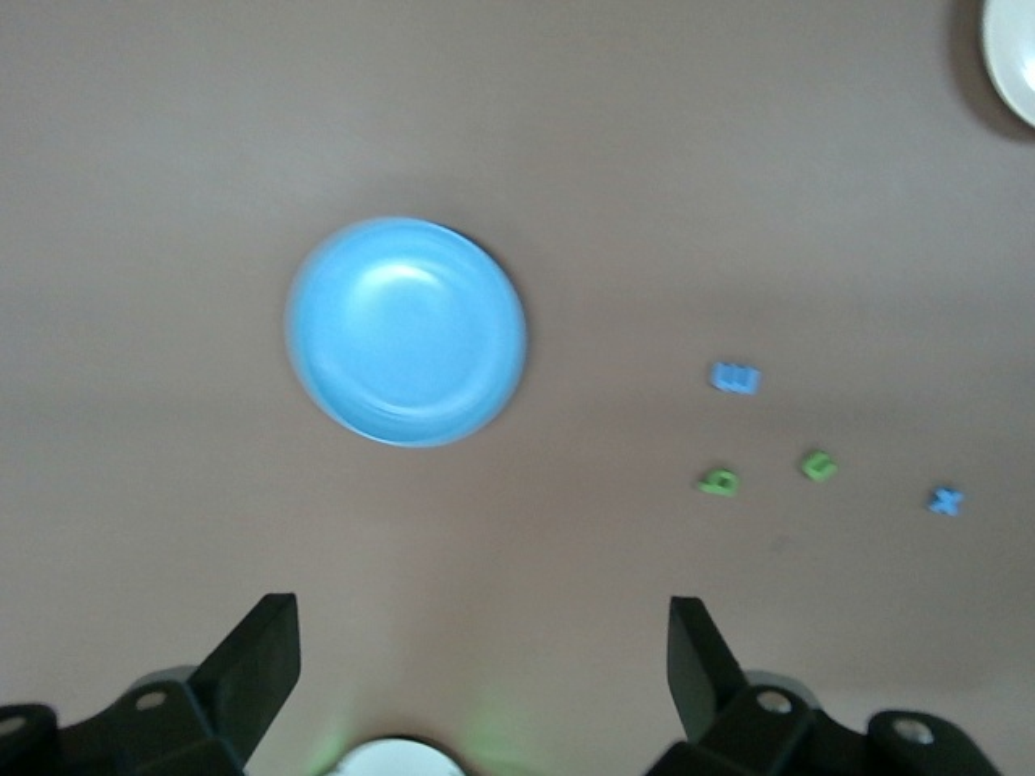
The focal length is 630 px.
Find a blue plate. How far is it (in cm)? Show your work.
Location: (403, 333)
Endpoints: (371, 439), (442, 226)
Size in the image = √((442 − 371)² + (439 − 226)²) = 225 px
True size ≈ 20.2 cm
Distance = focal length × true size / size in the image = 630 × 20.2 / 225 = 56.6 cm
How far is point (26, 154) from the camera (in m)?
0.529
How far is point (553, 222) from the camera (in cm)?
54.4
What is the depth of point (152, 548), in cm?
62.8
